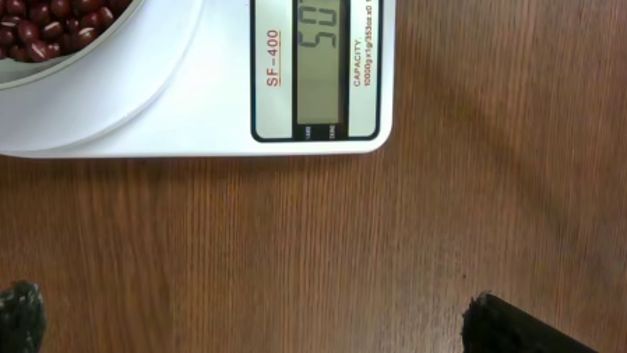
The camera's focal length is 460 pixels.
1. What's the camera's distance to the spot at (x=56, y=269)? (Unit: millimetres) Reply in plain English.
About 203 millimetres.
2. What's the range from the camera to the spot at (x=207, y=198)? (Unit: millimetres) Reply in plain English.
209 millimetres from the camera.
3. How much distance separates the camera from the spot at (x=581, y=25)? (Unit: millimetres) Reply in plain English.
Approximately 226 millimetres.
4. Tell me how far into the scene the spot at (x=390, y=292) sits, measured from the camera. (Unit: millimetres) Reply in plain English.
It's about 232 millimetres away.
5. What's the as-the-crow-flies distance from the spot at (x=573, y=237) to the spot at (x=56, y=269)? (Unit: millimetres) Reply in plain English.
I get 254 millimetres.
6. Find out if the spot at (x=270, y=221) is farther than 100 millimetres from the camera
yes
